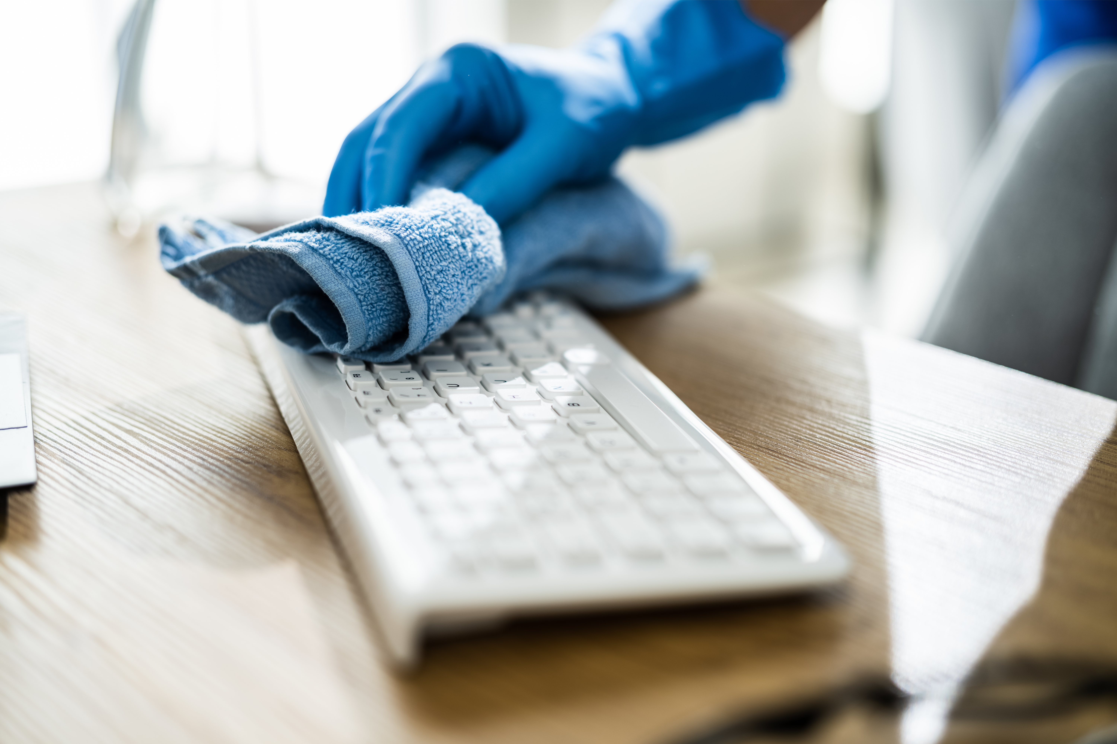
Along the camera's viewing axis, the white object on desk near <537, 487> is thirty-six centimetres out.
